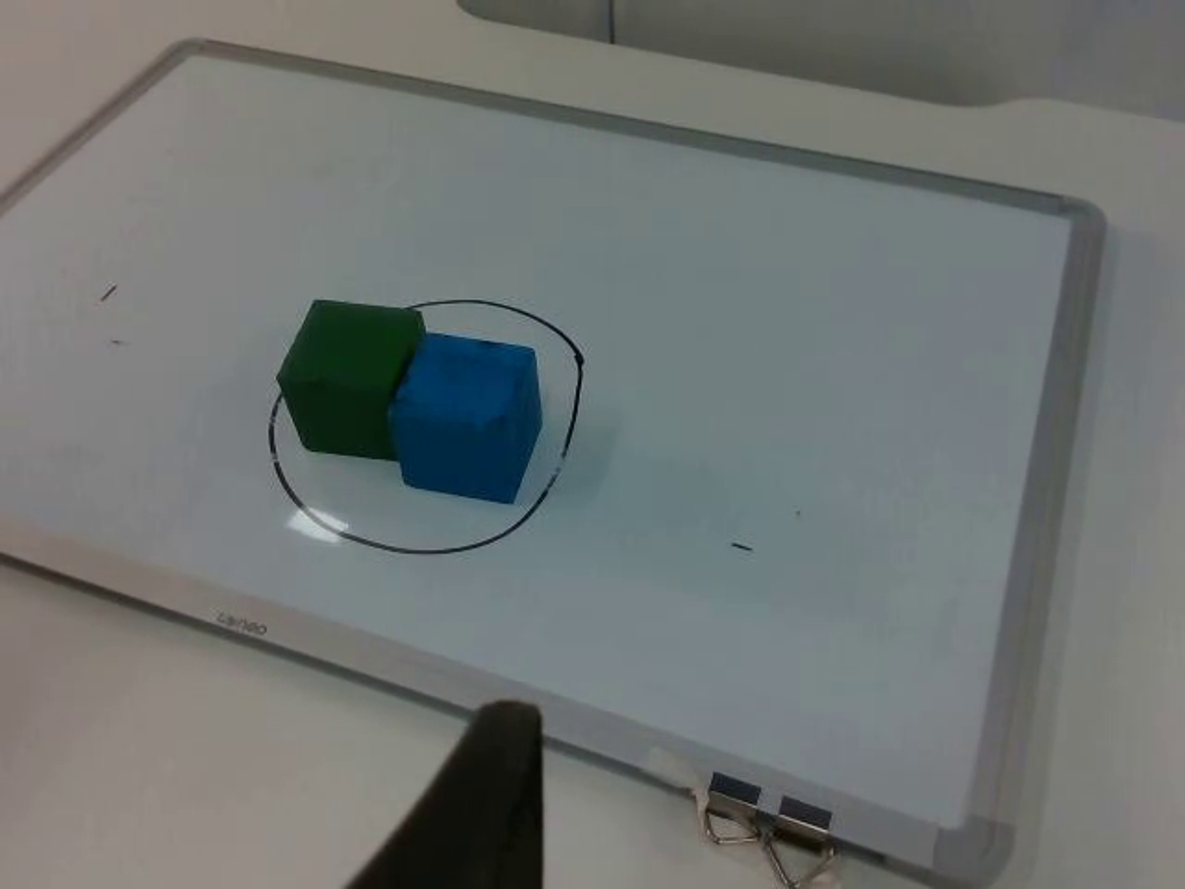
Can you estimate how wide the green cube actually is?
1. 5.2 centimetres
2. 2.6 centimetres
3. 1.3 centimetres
1
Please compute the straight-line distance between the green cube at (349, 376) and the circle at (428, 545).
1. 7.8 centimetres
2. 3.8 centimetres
1
